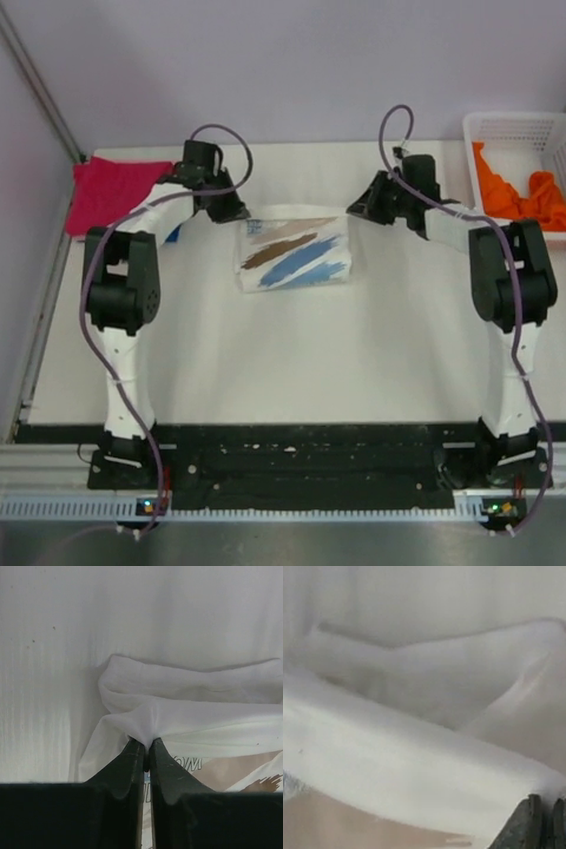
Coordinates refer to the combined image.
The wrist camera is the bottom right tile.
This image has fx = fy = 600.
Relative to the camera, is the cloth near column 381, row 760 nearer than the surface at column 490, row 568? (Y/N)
Y.
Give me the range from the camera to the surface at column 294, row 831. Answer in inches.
Around 11in.
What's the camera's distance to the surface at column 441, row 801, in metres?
0.18m from the camera.
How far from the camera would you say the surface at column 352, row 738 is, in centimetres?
It's roughly 21cm from the lens.
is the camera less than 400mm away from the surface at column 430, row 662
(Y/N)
Y.
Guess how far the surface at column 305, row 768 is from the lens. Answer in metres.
Roughly 0.24m.
